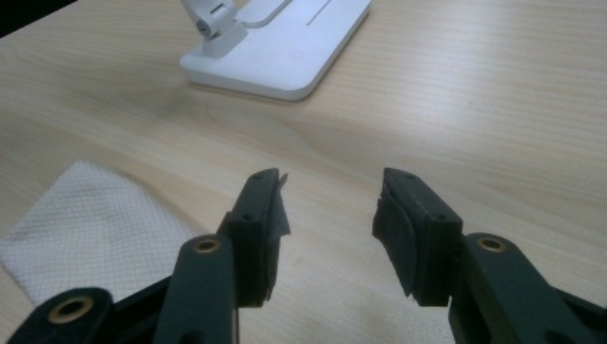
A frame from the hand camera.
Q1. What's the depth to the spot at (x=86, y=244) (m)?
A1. It's about 0.163 meters away.

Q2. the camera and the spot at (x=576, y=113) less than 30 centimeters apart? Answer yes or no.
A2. yes

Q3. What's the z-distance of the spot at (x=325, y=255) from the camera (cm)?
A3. Estimated at 15.3 centimeters.

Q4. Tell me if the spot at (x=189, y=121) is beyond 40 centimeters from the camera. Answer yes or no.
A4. no

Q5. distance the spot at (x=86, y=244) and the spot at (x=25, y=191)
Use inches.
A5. About 3.7 inches, straight-line.

